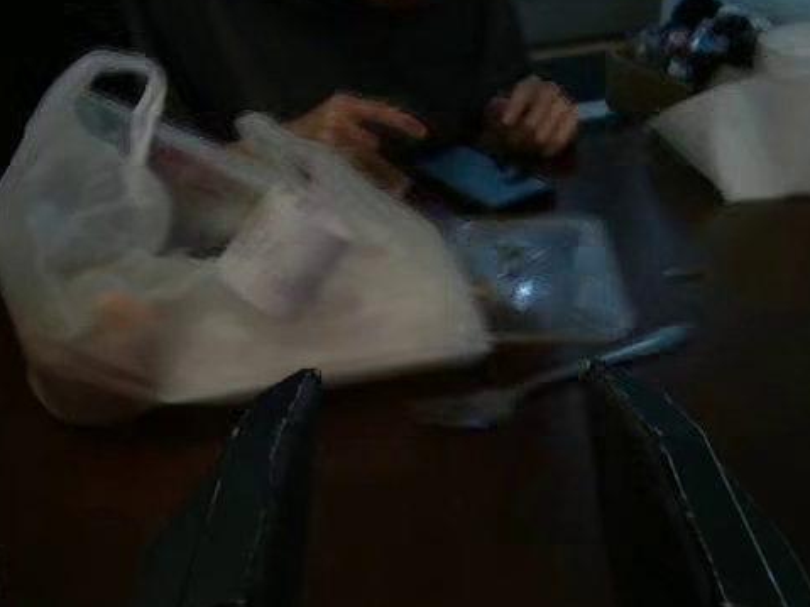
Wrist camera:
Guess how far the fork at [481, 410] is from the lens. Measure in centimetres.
36.5 centimetres
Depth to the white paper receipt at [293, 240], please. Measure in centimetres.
34.2 centimetres
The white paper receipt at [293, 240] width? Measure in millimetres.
50 millimetres
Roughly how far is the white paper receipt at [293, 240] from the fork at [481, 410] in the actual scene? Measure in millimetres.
131 millimetres
